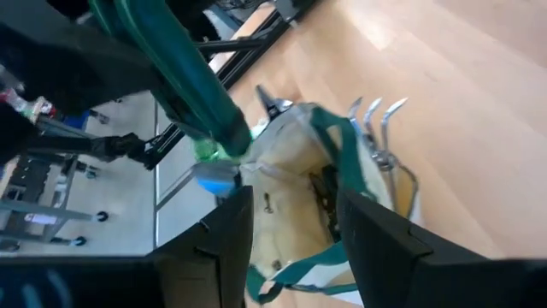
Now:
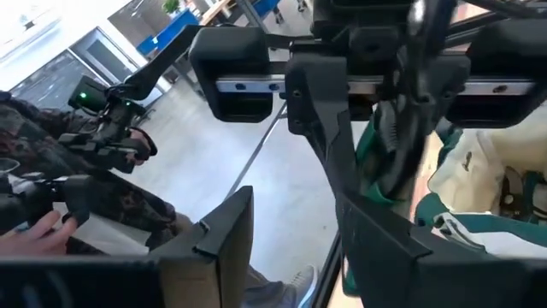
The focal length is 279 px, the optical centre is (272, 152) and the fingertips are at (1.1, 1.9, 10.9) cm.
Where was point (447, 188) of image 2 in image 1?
[262, 247]
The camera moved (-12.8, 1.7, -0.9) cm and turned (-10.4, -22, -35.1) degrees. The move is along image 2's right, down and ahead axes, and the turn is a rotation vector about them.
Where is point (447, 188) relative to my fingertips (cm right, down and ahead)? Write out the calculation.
Same point in image 1: (262, 247)
Lens distortion: small
With the camera's turn undone = (262, 247) rotated by (10.4, 22, 35.1) degrees = (326, 207)
Parallax in x = 326 - 447 = -121 px
Pixels from centre = 326 - 272 = 54 px
Depth = (focal length * move right - pixels from centre * move ahead) / parallax = (279 * (-12.8) - 54 * (-0.9)) / (-121) = (-3571.2 - (-48.6)) / (-121) = -3522.6 / (-121) = 29.1 cm
Right of the camera: about 18.5 cm
Down from the camera: about 3.8 cm
From the fingertips = (right, down, depth) - fingertips = (18.5, 3.8, 29.1) - (1.1, 1.9, 10.9) = (17.4, 1.9, 18.2) cm
Would the fingertips close on that exact spot? no
